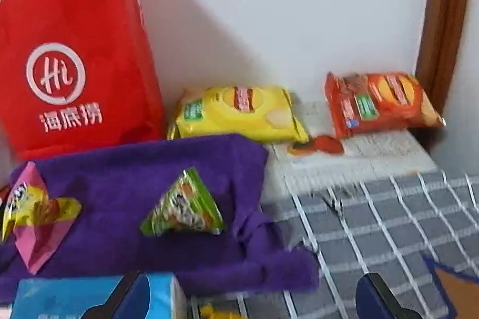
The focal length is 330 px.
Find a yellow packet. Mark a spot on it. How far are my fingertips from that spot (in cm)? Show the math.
Where the fingertips would meet: at (255, 279), depth ≈ 12.9 cm
Yellow packet: at (260, 113), depth ≈ 44.5 cm
Forward = object depth - fingertip depth = 44.5 - 12.9 = 31.6 cm
Right of the fingertips ≈ 1.0 cm
Down from the fingertips ≈ -14.4 cm
Distance = sqrt(forward^2 + right^2 + down^2) = sqrt(31.6^2 + 1.0^2 + (-14.4)^2) = 34.7 cm
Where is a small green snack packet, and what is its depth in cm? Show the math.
Location: (186, 206)
Edges: (180, 175), (182, 230)
Span in pixels = sqrt((182 - 180)^2 + (230 - 175)^2) = 55 px
Actual span ≈ 5.6 cm
Distance = focal length * actual span / span in pixels = 330 * 5.6 / 55 = 33.6 cm
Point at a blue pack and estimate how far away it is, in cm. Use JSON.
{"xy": [46, 306], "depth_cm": 21.5}
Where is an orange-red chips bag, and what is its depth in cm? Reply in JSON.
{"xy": [379, 102], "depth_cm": 46.7}
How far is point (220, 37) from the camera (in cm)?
45.1
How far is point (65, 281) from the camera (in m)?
0.234
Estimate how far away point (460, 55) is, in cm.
44.4
